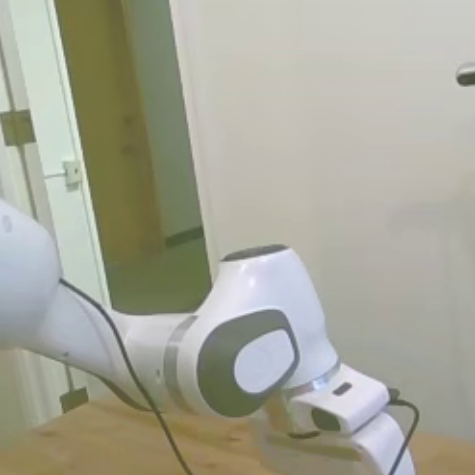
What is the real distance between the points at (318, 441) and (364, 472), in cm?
6.0
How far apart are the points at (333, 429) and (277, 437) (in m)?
0.121
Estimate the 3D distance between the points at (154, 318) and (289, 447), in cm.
20.0
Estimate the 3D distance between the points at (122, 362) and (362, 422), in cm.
22.7
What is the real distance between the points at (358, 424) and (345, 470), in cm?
7.3
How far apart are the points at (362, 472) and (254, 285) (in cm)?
20.5
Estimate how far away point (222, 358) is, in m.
0.626
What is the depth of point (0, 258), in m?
0.494
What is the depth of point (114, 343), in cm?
69.6
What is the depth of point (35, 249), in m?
0.516
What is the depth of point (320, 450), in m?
0.749
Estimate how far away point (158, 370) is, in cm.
66.7
